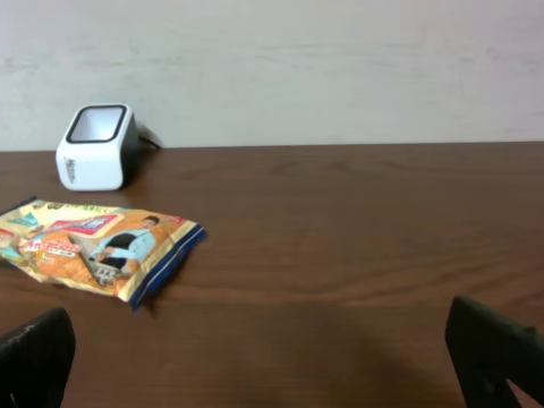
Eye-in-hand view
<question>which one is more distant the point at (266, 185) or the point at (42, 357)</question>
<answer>point at (266, 185)</answer>
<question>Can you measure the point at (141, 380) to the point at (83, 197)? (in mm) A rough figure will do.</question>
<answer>300</answer>
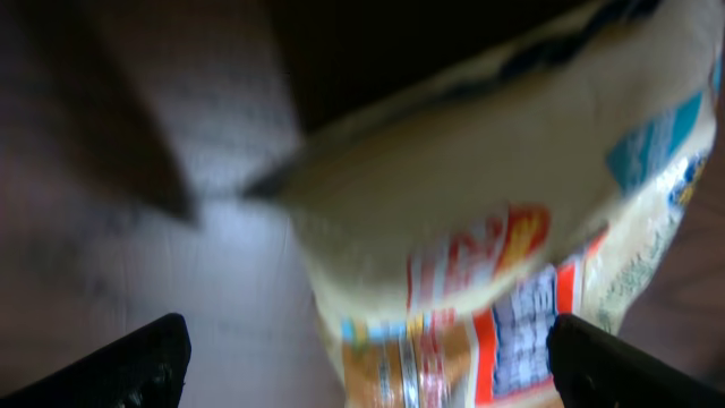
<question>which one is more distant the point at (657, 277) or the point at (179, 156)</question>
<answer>point at (657, 277)</answer>
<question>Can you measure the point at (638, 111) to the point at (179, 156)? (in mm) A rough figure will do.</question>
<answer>117</answer>
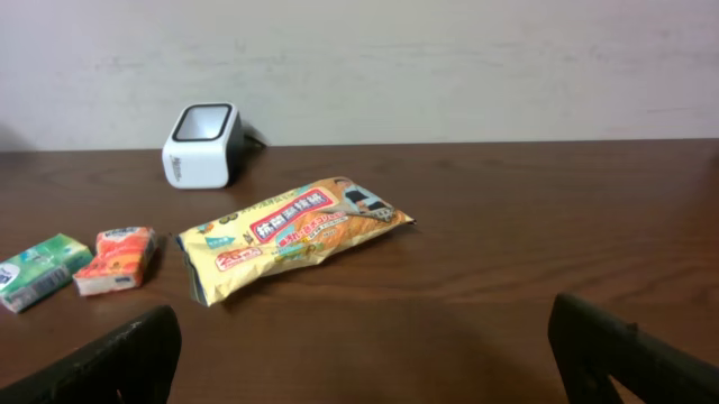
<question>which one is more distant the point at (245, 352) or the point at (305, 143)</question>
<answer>point at (305, 143)</answer>
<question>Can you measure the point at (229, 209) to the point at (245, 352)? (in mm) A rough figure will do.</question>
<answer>220</answer>
